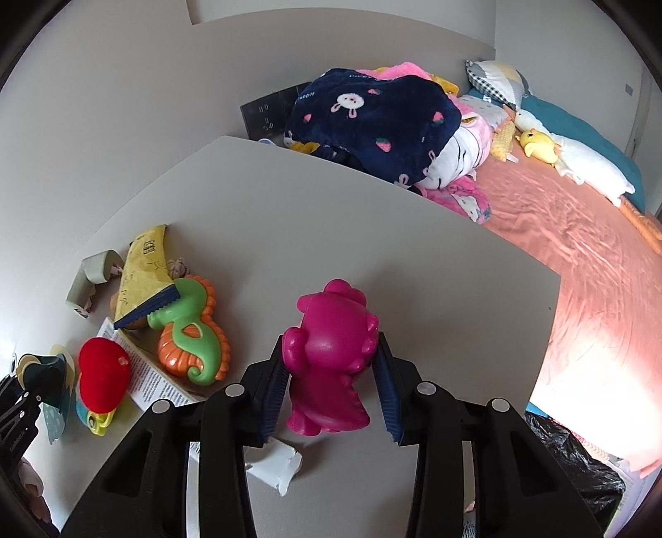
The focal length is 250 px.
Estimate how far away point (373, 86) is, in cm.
29.6
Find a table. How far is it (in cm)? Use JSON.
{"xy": [372, 248], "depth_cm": 17.1}
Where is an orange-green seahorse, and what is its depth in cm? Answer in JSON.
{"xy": [195, 331], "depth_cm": 12.2}
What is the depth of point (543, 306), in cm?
13.2
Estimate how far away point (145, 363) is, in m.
0.108
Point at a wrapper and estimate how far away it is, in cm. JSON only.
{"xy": [141, 273], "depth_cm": 12.4}
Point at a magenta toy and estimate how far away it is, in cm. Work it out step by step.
Position in the image: (331, 352)
Edges: (282, 357), (372, 357)
Span in the image = 372 - 282 = 90 px
Actual span ~ 3.5 cm
Distance = focal length * actual span / span in the image = 250 * 3.5 / 90 = 9.7 cm
